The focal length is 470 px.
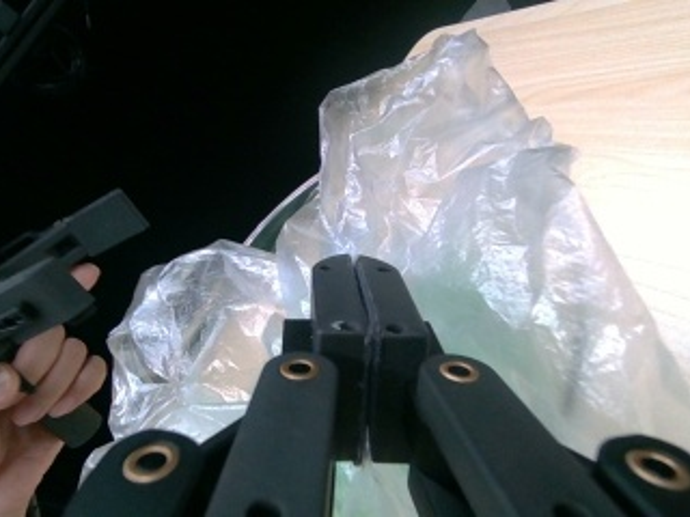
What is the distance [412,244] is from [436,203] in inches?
0.68

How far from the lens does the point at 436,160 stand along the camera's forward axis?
0.167m

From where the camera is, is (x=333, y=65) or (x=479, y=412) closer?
(x=479, y=412)

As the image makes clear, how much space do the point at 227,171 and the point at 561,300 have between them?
3.373ft

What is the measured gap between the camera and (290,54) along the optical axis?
3.575 ft

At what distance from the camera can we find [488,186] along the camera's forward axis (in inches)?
6.10

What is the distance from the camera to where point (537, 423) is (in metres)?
0.063

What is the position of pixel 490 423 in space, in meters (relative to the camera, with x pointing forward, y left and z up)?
(0.063, -0.019, -0.021)

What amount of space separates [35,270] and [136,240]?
89.4 centimetres

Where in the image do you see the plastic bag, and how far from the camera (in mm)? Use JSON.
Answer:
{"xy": [451, 203], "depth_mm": 157}

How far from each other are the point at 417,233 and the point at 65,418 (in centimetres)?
23.0

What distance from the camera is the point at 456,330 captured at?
5.56 inches

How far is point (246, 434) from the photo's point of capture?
5.8cm

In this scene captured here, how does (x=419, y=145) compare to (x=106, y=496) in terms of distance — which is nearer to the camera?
(x=106, y=496)

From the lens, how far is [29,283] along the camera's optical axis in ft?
0.548

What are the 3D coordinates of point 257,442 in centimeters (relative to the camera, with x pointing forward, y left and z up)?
(5.7, 1.1, -2.3)

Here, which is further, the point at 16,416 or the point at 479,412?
the point at 16,416

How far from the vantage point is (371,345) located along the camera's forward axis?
8.1cm
